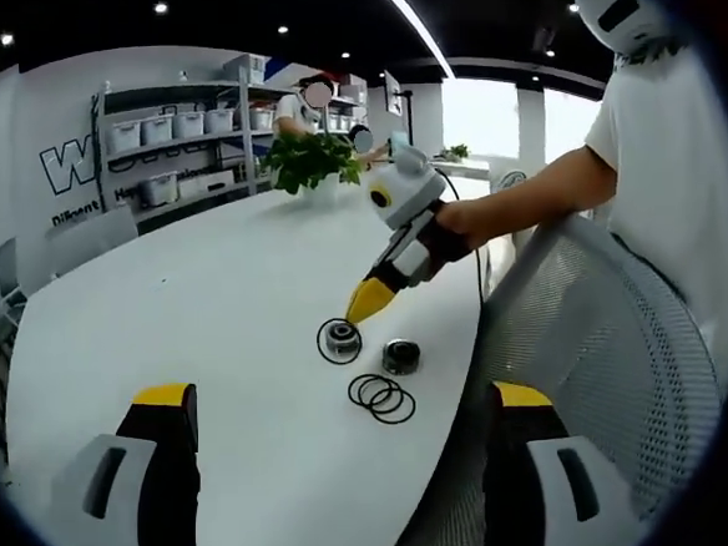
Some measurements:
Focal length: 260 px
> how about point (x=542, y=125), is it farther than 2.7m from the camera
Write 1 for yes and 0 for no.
1
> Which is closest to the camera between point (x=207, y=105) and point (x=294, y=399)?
point (x=294, y=399)
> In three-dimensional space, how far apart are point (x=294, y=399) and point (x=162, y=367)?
0.19m
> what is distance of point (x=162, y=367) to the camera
0.25m
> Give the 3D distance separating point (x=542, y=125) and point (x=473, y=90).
1.65m
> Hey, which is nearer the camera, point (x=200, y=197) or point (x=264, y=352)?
point (x=264, y=352)
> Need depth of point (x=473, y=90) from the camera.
4.21m
